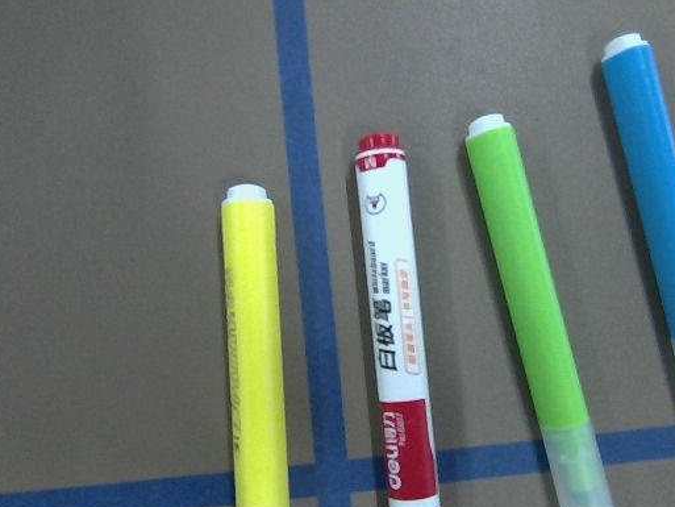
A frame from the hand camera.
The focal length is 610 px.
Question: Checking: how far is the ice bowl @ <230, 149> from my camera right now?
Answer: I'd need a view that shows the ice bowl, and this one doesn't.

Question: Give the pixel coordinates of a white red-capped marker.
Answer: <398, 365>

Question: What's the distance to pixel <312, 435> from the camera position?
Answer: approximately 18.8 centimetres

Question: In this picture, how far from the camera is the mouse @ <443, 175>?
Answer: I don't see any mouse in this image.

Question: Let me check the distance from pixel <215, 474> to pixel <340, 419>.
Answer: approximately 4.1 centimetres

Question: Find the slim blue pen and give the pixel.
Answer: <671, 233>

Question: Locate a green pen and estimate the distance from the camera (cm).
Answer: <534, 339>, 18.1 centimetres

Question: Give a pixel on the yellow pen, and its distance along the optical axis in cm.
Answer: <255, 375>, 17.7 centimetres

